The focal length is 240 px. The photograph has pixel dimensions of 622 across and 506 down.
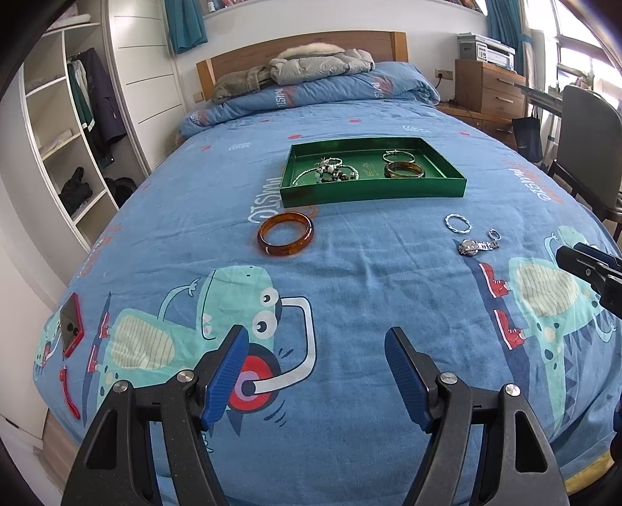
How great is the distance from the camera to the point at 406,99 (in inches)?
42.82

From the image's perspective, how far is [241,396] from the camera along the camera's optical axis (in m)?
0.190

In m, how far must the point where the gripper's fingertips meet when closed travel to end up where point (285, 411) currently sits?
0.106

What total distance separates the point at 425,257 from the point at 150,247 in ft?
1.478

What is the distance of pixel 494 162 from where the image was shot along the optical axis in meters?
0.439

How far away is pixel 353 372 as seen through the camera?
195mm

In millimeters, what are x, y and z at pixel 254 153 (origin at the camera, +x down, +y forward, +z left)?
(-310, 598, 173)

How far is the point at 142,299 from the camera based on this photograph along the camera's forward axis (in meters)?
0.286

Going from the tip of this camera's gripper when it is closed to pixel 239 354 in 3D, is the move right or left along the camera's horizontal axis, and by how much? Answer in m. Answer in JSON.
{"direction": "left", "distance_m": 0.035}

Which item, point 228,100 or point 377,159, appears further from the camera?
point 228,100

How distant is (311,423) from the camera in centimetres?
16.9

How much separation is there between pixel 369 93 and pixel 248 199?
1155 millimetres

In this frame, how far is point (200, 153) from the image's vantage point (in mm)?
749

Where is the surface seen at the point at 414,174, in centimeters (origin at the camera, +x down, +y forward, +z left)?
(-16.9, 39.6, -18.3)

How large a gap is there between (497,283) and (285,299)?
24.7 centimetres

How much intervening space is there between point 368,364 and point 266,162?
48.7cm

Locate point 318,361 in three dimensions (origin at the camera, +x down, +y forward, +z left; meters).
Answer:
(0.088, 0.207, -0.002)

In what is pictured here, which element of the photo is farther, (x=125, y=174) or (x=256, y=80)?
(x=125, y=174)

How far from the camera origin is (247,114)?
1144mm

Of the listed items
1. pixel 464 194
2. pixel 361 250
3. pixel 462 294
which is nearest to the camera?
pixel 462 294

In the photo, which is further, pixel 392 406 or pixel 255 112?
pixel 255 112

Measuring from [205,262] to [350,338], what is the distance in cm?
22.0

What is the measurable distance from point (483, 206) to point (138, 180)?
174.7 cm

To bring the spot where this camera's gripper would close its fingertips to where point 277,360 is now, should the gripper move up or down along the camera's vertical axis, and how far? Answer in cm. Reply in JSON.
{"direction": "down", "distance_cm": 5.5}

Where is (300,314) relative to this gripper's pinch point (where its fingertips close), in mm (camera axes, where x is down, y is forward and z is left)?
(15, 111, 16)

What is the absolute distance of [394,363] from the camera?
10.0 cm

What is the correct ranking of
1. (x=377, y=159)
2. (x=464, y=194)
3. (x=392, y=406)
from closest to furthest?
1. (x=392, y=406)
2. (x=464, y=194)
3. (x=377, y=159)
